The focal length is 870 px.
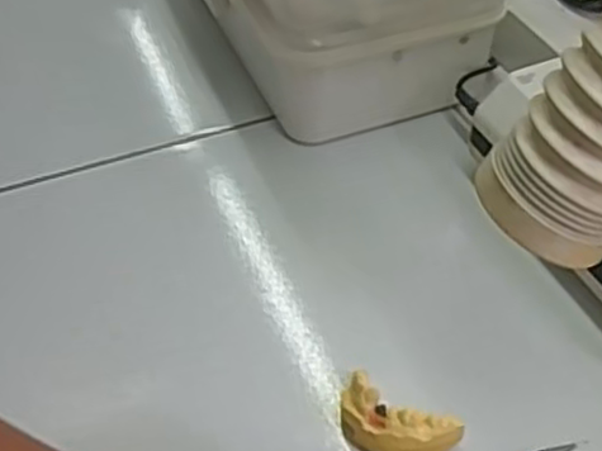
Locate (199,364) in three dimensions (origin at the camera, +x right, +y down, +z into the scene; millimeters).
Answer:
(-67, 93, 615)

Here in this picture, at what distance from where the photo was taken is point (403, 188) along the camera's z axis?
1.884ft

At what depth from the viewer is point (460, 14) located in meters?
0.504

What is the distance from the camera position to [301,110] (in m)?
0.524

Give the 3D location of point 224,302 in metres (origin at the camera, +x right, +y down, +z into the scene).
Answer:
(-0.049, 0.051, 0.602)

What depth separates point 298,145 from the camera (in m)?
0.547

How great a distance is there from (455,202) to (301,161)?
0.106 m

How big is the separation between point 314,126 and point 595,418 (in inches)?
9.45

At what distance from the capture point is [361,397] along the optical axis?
395mm

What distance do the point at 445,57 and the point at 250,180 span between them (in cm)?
14.9

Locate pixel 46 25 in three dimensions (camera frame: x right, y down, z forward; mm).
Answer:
(-213, -170, 768)

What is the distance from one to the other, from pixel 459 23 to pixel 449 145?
3.31 inches

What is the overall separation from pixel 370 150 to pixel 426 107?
0.045 metres

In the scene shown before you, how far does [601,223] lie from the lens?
1.058 feet

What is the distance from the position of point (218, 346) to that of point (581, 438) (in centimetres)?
28.3

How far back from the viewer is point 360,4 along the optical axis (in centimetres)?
48.7

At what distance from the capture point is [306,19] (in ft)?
1.569

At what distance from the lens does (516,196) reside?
328 millimetres
